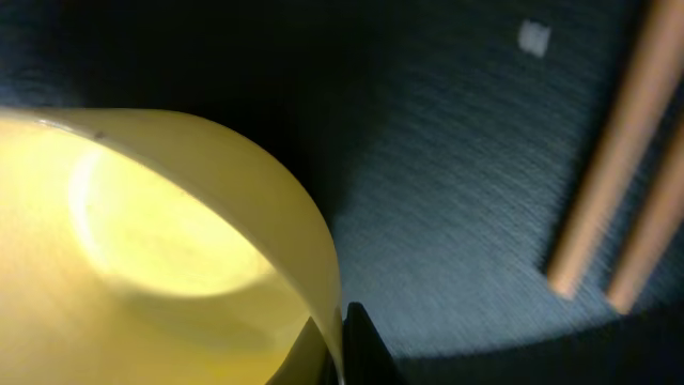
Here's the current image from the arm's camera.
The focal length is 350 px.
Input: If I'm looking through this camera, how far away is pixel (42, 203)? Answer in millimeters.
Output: 112 mm.
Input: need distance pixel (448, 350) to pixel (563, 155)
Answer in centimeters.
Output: 8.1 cm.
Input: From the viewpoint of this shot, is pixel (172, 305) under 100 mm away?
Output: Nope.
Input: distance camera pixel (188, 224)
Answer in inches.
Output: 4.8 in.
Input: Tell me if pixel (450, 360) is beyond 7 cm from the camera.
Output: Yep.
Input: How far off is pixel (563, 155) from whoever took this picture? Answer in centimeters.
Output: 9.4 cm.
